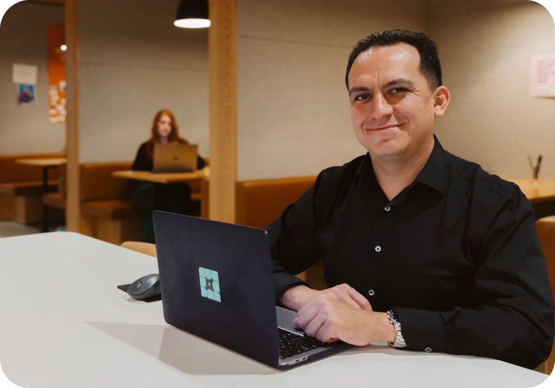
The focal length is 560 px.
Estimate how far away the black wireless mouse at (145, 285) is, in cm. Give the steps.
Edge pixels: (126, 292), (159, 280)
True size across the line of sight ≈ 10.6 cm
Size in pixels = √((159 - 126)² + (292 - 280)²) = 35 px
Depth = focal length × true size / size in pixels = 560 × 10.6 / 35 = 169.6 cm
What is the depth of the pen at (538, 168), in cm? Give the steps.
Edge pixels: (540, 155), (535, 179)
True size across the line of sight ≈ 21.8 cm
Size in pixels = √((540 - 535)² + (179 - 155)²) = 25 px
Depth = focal length × true size / size in pixels = 560 × 21.8 / 25 = 488.3 cm
